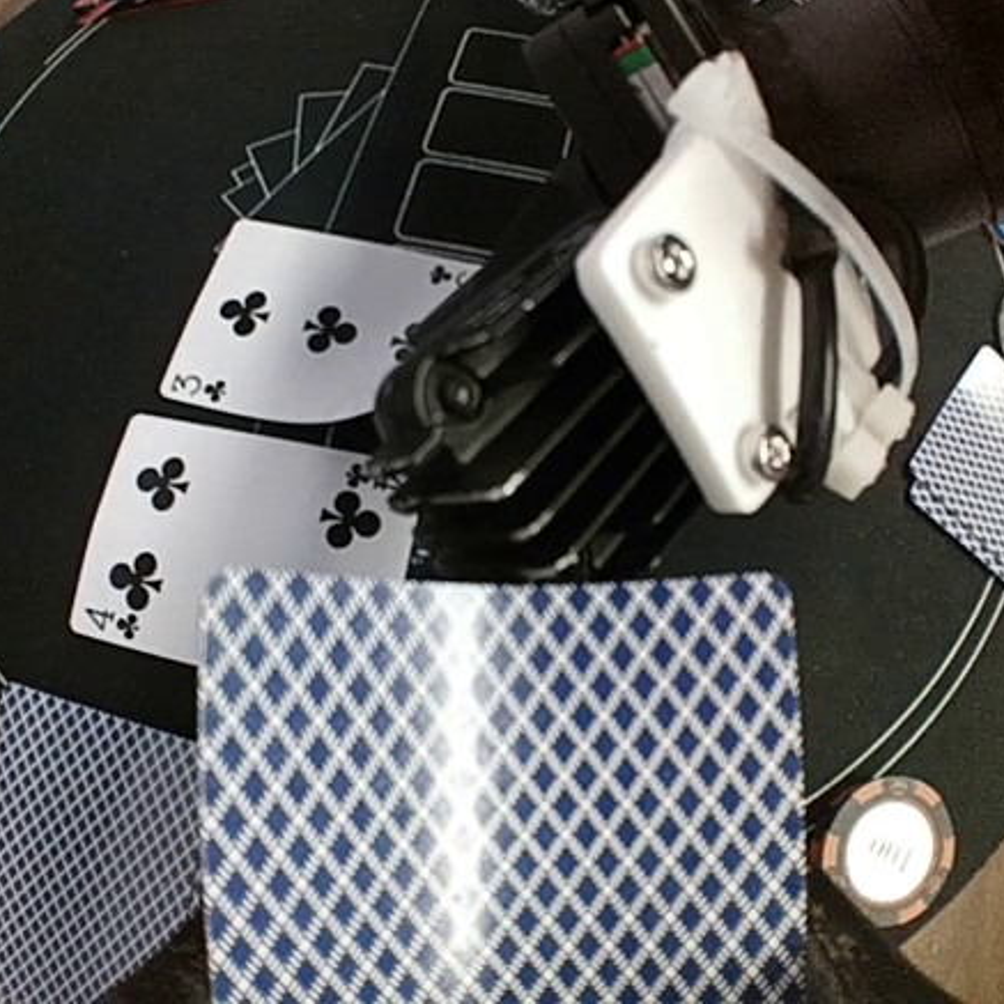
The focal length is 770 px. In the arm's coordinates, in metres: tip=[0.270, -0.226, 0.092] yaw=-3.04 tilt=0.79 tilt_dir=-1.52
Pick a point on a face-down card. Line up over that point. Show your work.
Face-down card: at (492, 786)
Where the gripper would land: (531, 876)
Error right in the picture ≈ -0.006 m
Error up in the picture ≈ 0.014 m
Picture right, in the arm's axes = (cos(yaw), sin(yaw)) = (cos(-3.04), sin(-3.04)) = (-0.995, -0.101)
Picture up, in the arm's axes = (-sin(yaw), cos(yaw)) = (0.101, -0.995)
Move = error right * picture right + error up * picture up = -0.006 * (-0.995, -0.101) + 0.014 * (0.101, -0.995) = (0.007, -0.013) m
Goal = tip + move = (0.270, -0.226) + (0.007, -0.013) = (0.277, -0.239) m
Distance to move = sqrt(0.007^2 + (-0.013)^2) = 0.015 m
Lined up before the move (within 0.02 m)? 0.015 < 0.02, so yes
